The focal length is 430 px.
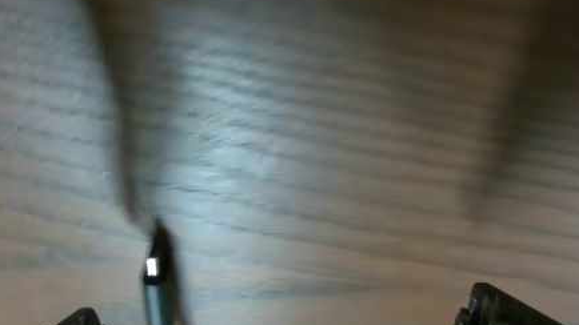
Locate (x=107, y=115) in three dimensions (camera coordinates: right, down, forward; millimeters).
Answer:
(-37, -10, 86)

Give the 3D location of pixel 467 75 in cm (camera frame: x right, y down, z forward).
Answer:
(3.4, -1.7, 8.5)

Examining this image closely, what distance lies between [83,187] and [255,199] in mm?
40

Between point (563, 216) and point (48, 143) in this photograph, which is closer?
point (48, 143)

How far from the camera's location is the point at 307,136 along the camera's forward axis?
0.301 feet

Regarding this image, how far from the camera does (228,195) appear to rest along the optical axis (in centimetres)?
10.1

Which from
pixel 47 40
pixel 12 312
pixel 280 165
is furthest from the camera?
pixel 12 312

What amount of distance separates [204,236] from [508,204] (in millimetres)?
76

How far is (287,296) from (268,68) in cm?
7.3

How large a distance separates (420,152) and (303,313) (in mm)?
66

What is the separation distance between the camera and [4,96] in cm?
8.2

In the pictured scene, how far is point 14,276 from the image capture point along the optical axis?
0.384 feet

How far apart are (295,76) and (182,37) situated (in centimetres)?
2.2

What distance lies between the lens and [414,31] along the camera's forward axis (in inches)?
3.11

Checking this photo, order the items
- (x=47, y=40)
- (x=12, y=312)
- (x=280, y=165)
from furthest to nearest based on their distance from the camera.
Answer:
1. (x=12, y=312)
2. (x=280, y=165)
3. (x=47, y=40)

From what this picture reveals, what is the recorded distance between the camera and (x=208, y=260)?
116 millimetres

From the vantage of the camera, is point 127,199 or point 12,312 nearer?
point 127,199

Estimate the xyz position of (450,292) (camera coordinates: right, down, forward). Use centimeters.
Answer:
(4.8, 3.9, 12.9)

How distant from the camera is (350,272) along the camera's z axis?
0.122 meters

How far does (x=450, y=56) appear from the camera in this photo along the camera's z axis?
0.270 ft

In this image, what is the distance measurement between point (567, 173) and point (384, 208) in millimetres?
42

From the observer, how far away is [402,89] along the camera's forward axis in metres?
0.086
